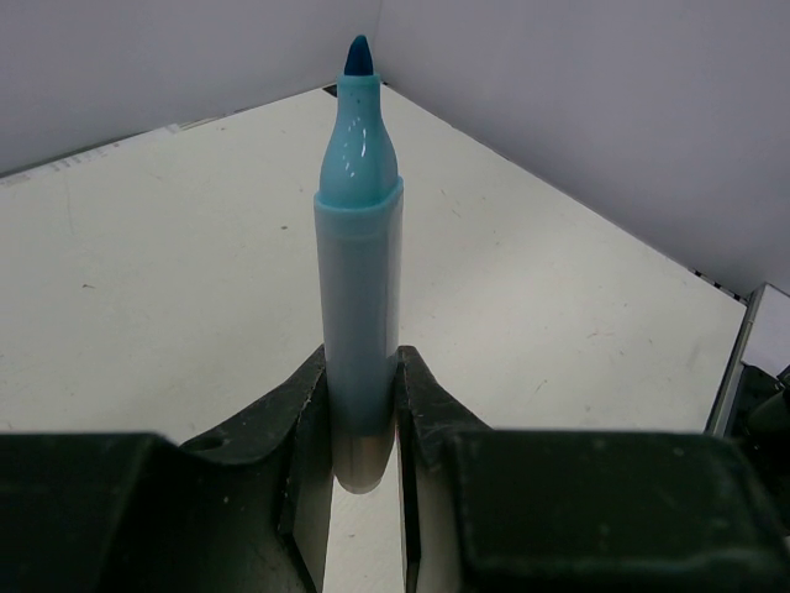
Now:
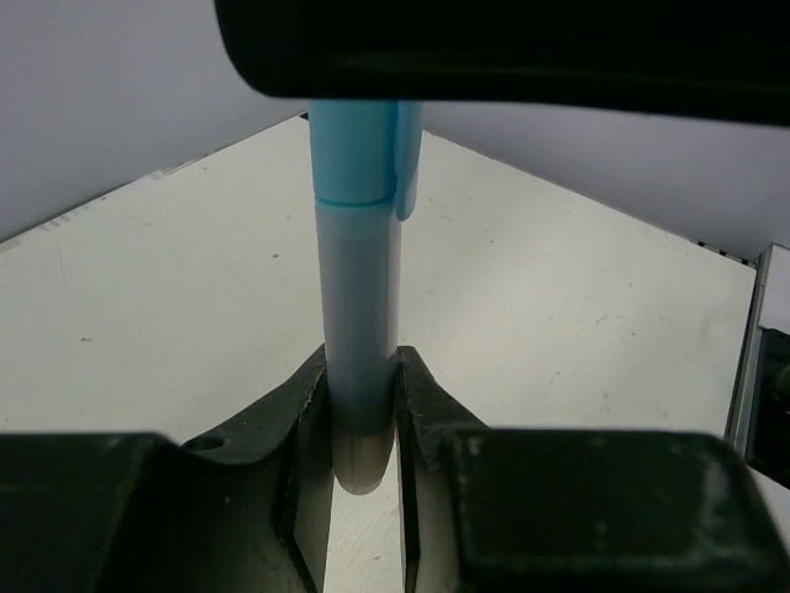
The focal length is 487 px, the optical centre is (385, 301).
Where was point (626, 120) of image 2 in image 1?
[645, 142]
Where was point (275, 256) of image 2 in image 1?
[284, 228]
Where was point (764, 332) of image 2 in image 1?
[745, 368]
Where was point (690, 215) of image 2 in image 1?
[692, 244]
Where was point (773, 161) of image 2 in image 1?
[780, 203]
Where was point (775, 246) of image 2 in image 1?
[768, 286]
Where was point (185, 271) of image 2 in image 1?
[193, 230]
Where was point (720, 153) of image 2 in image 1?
[730, 188]
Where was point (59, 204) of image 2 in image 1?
[72, 144]
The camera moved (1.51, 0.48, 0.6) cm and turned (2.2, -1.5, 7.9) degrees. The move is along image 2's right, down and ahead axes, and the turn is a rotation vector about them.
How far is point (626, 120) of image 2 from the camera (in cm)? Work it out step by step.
In image 1: (645, 142)
Lens distortion: small
Without the rotation = (645, 142) rotated by (-2.2, 1.5, -7.9) degrees = (635, 125)
Disparity in x = 635 - 626 = 9 px, too small to triangulate
Estimated depth ≈ 67.7 cm
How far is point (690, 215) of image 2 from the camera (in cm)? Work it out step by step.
In image 1: (692, 244)
Lens distortion: small
Without the rotation = (692, 244) rotated by (-2.2, 1.5, -7.9) degrees = (699, 219)
Disparity in x = 699 - 690 = 9 px, too small to triangulate
Estimated depth ≈ 69.6 cm
